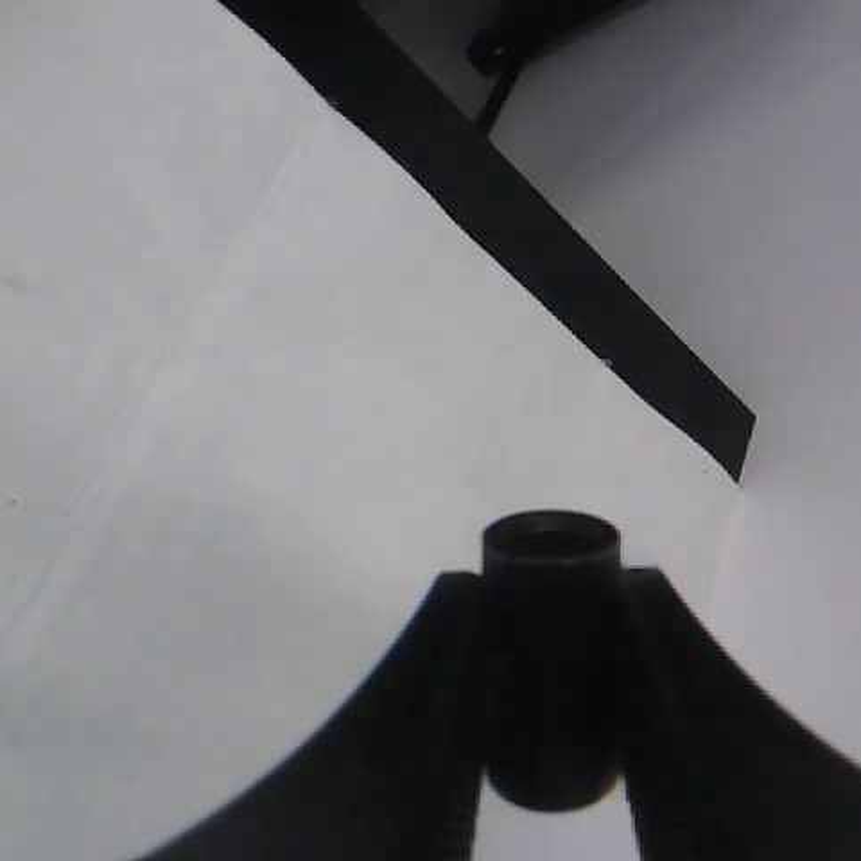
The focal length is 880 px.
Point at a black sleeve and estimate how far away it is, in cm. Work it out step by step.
Pixel: (549, 657)
Opposite edges: (555, 512), (555, 813)
Span in the image = 813 − 512 = 301 px
True span ≈ 3.8 cm
Depth = focal length × true span ÷ span in the image = 880 × 3.8 ÷ 301 = 11.1 cm
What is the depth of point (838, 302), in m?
0.678
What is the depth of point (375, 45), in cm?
45.9
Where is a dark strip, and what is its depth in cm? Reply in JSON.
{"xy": [508, 234], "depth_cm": 50.9}
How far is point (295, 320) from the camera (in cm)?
41.0
